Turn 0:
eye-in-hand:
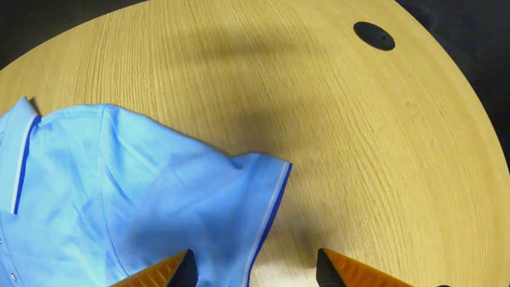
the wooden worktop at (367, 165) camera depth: 16 cm.
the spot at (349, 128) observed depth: 17 cm.
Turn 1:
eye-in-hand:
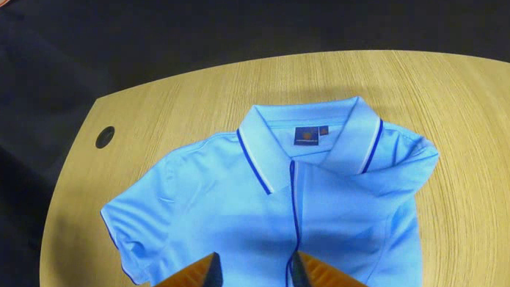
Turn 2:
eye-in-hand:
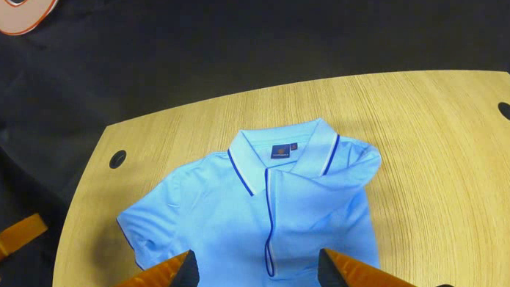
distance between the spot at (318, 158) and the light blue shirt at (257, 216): 13 cm.
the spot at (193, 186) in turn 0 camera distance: 15 cm.
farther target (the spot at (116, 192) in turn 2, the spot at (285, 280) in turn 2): The spot at (116, 192) in turn 2.
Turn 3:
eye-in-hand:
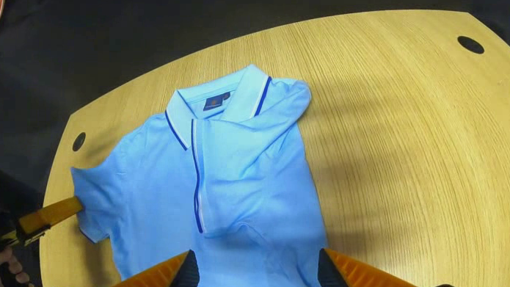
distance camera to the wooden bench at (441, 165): 19 cm.
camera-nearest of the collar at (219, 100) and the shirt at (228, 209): The shirt.
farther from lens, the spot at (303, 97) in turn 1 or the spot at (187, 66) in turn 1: The spot at (187, 66) in turn 1.
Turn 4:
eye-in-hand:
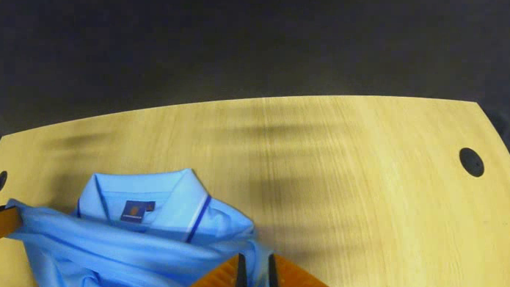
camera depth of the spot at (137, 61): 28 cm.
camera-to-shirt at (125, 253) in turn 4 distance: 19 cm.
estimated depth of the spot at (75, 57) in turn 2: 33 cm.
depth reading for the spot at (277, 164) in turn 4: 29 cm.
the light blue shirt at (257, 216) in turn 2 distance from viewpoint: 29 cm.
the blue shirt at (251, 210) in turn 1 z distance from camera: 23 cm.
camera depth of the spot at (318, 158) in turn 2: 32 cm.
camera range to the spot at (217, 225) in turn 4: 23 cm.
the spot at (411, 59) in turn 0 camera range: 21 cm.
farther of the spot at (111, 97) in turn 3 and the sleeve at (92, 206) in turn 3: The spot at (111, 97) in turn 3.
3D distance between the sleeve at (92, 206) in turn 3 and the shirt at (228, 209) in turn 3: 25 cm.
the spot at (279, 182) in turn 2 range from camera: 30 cm.
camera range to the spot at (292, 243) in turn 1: 20 cm.
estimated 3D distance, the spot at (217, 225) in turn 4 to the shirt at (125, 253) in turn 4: 11 cm.
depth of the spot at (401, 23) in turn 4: 23 cm.
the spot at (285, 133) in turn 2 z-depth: 37 cm.
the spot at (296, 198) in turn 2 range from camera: 28 cm.
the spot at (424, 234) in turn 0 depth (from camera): 14 cm.
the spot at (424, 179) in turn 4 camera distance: 25 cm.
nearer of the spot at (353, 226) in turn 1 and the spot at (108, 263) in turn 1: The spot at (353, 226) in turn 1.
